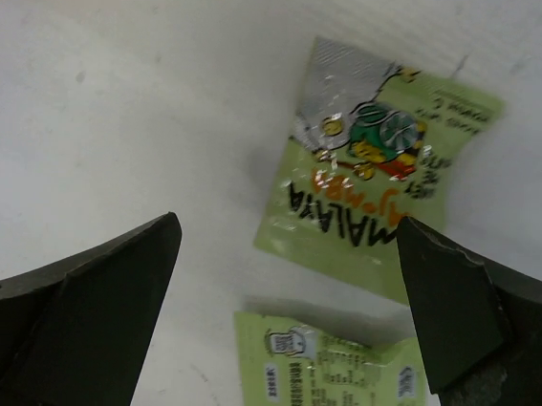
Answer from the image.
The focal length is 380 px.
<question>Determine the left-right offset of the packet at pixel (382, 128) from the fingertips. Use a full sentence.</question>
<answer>Relative to the jaws, the side-to-side position of the packet at pixel (382, 128) is 4.1 centimeters to the right.</answer>
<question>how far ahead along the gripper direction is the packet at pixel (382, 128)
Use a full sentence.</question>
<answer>The forward distance from the fingertips along the gripper's axis to the packet at pixel (382, 128) is 4.1 centimeters.</answer>
